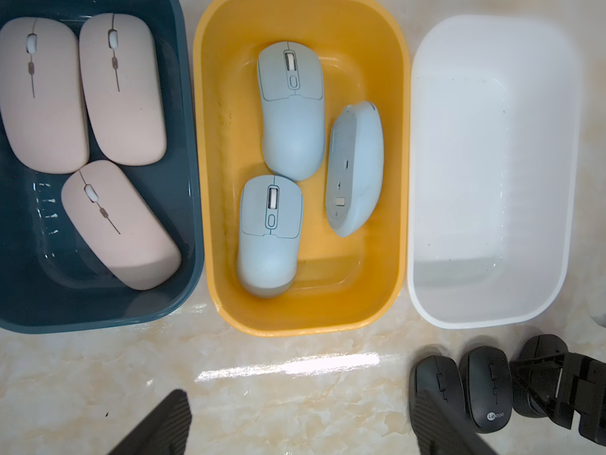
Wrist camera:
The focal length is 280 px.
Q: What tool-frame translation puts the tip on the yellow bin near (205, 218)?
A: Left: 7 centimetres; up: 1 centimetre; forward: 13 centimetres.
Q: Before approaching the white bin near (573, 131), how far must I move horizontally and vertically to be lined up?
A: Right: 24 centimetres; up: 6 centimetres.
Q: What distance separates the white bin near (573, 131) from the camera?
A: ~25 centimetres.
